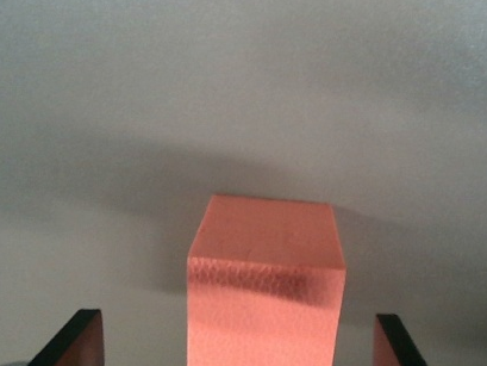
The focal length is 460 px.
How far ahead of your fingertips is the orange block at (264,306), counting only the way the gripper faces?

Looks like 0.6 in.

